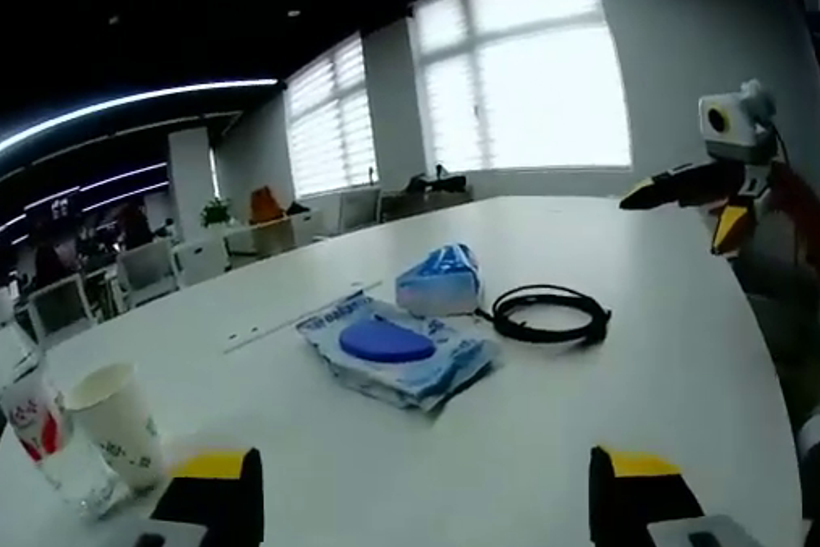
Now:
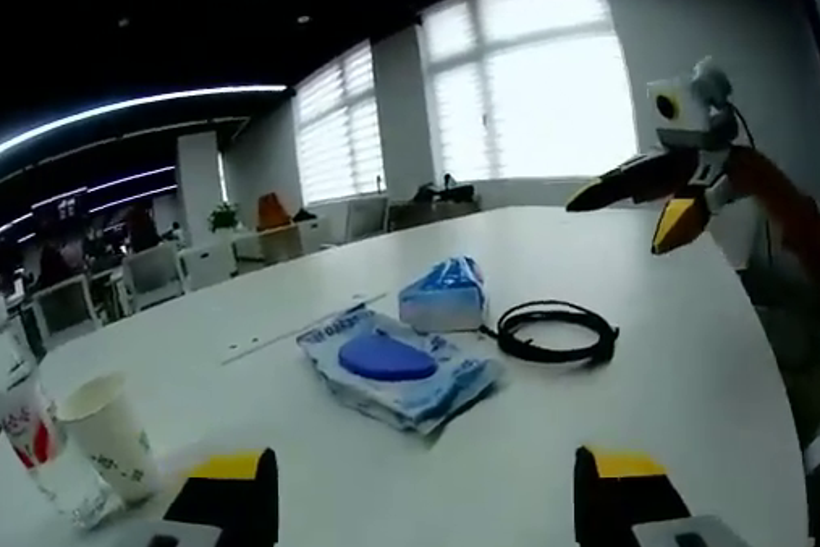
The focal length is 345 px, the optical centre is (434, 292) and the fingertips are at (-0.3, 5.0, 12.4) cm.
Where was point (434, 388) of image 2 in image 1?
[433, 368]
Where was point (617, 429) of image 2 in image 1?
[613, 409]
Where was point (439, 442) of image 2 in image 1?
[440, 420]
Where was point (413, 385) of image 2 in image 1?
[413, 366]
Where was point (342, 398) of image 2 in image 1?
[344, 380]
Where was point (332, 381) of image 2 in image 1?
[334, 364]
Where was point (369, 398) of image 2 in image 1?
[371, 379]
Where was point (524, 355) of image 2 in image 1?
[520, 336]
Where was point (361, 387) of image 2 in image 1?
[363, 369]
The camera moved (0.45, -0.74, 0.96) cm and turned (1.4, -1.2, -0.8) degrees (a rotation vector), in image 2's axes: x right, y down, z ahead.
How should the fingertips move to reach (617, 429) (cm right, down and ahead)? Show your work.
Match in image 1: (613, 409)
Lens distortion: too large to triangulate
Depth ≈ 21.1 cm
Right of the camera ≈ 13.3 cm
Down from the camera ≈ 10.0 cm
Offset = (right, down, depth) − fingertips = (13.3, 10.0, 21.1) − (-0.3, 5.0, 12.4) = (13.6, 5.0, 8.7) cm
Between the fingers? no
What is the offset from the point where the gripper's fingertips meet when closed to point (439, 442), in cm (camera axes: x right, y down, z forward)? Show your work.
Match in image 1: (440, 420)
Lens distortion: too large to triangulate
Depth ≈ 23.1 cm
Right of the camera ≈ 0.3 cm
Down from the camera ≈ 10.8 cm
Offset = (right, down, depth) − fingertips = (0.3, 10.8, 23.1) − (-0.3, 5.0, 12.4) = (0.6, 5.8, 10.7) cm
Between the fingers? no
